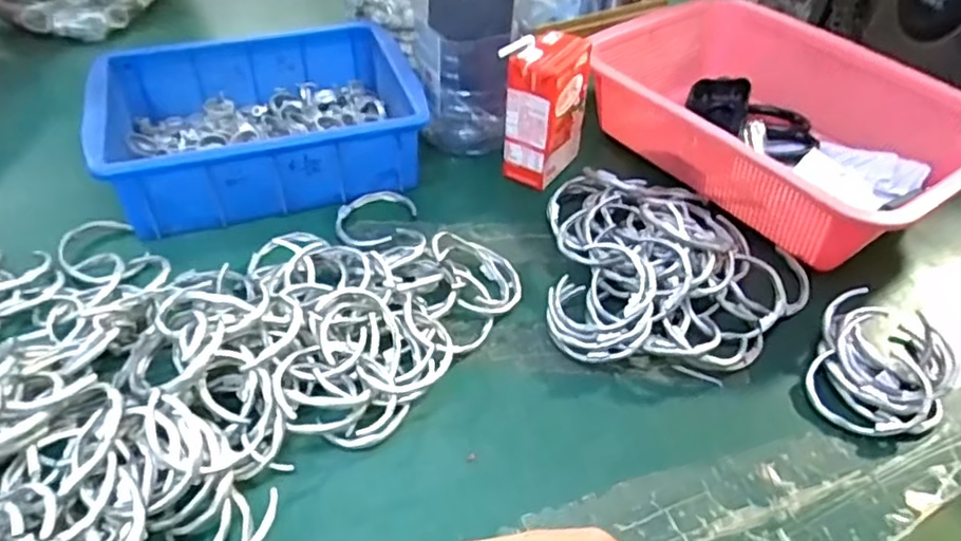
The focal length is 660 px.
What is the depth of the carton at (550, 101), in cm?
54.1
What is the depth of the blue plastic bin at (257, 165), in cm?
54.6
